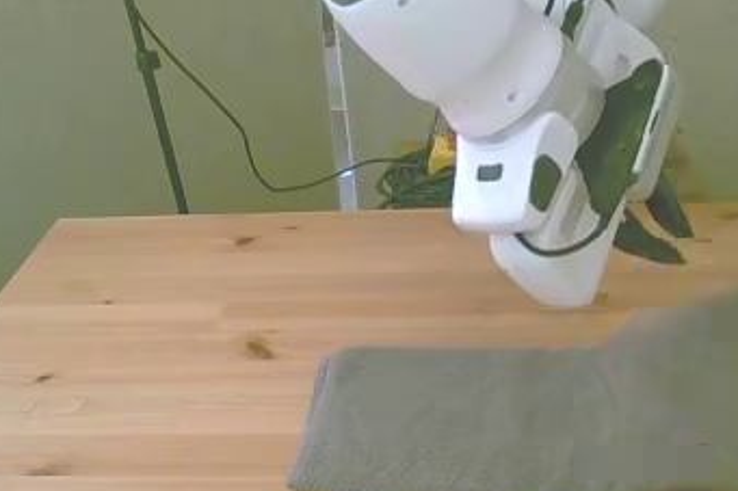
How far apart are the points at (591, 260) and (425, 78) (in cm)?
17.2
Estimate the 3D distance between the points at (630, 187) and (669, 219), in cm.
4.8
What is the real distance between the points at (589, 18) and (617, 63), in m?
0.036
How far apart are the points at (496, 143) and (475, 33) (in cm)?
7.8
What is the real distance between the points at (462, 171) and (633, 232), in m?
0.142
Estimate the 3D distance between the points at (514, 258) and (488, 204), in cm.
4.1
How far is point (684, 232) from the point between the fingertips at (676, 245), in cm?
1.3
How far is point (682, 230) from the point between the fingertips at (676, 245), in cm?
1.5
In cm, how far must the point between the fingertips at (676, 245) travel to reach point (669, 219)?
2.9
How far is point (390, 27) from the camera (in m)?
0.448
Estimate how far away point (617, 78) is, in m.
0.579
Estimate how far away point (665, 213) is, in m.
0.633
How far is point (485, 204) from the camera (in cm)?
51.9
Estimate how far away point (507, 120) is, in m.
0.497
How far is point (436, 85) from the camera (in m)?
0.478
